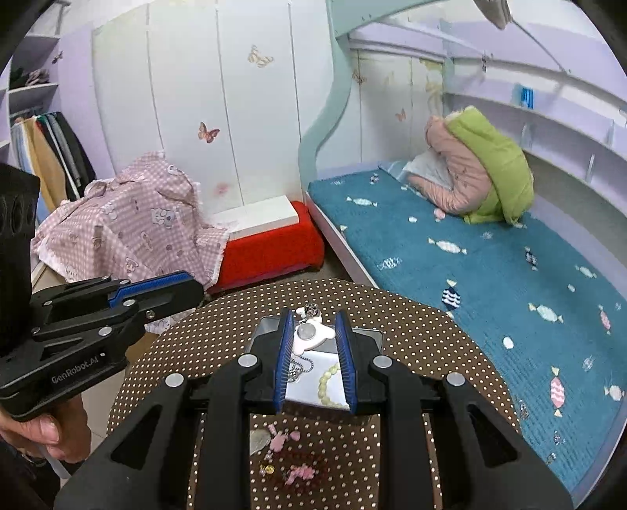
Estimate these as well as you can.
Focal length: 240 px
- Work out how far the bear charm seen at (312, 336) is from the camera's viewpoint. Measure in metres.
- 0.124 m
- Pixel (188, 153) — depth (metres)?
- 1.160 m
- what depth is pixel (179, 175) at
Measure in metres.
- 0.972 m
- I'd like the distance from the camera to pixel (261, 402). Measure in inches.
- 2.5 in
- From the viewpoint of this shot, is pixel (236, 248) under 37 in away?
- no
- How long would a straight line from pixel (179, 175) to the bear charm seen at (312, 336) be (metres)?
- 1.134 m
